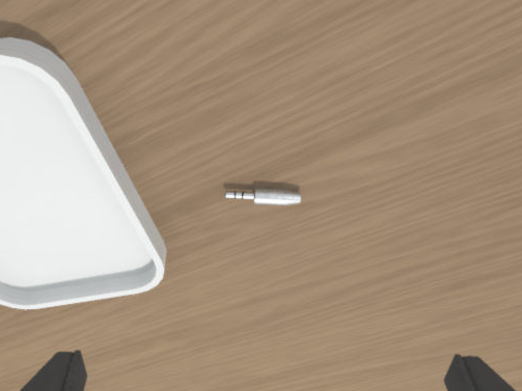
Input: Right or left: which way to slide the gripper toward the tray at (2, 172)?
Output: left
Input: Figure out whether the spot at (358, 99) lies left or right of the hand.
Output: right
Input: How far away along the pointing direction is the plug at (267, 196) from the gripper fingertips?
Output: 11.1 centimetres
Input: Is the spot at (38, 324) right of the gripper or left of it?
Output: left
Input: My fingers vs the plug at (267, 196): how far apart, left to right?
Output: right by 0.8 centimetres
